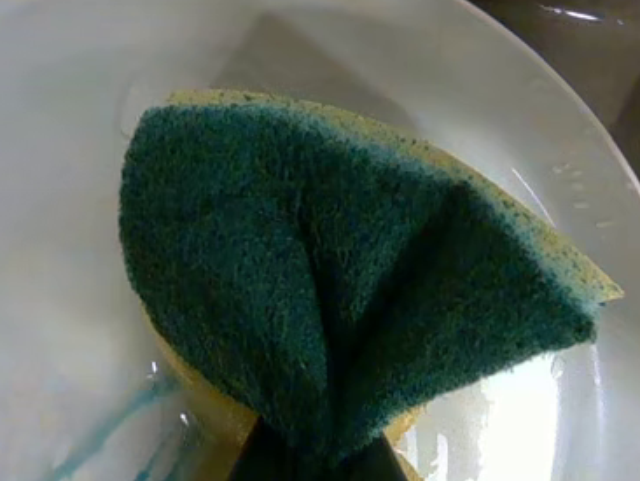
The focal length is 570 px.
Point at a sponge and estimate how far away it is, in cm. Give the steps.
Pixel: (348, 278)
Endpoints: (191, 366), (452, 157)
Apparent size = sqrt((452 - 191)^2 + (366 - 157)^2) = 334 px
Physical size: about 4.9 cm
Depth = focal length * physical size / apparent size = 570 * 4.9 / 334 = 8.4 cm
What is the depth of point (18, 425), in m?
0.097
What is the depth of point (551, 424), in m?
0.130
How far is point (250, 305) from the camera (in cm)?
7.8
